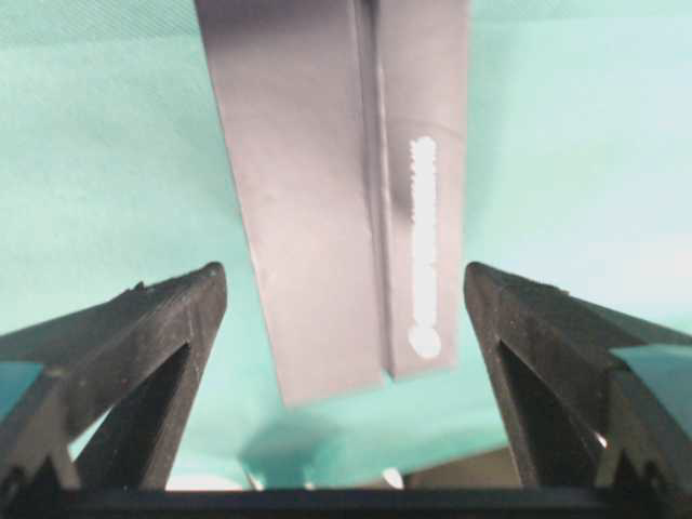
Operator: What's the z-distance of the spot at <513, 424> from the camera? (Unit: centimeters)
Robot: roughly 13.4 cm
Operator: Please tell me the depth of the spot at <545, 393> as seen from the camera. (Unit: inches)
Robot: roughly 5.2 in
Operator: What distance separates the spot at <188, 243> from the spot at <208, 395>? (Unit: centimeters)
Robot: roughly 8.9 cm
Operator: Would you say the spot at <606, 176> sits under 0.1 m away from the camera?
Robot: no
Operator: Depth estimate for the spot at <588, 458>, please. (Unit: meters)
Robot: roughly 0.123 m
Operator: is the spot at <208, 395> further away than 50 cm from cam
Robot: no
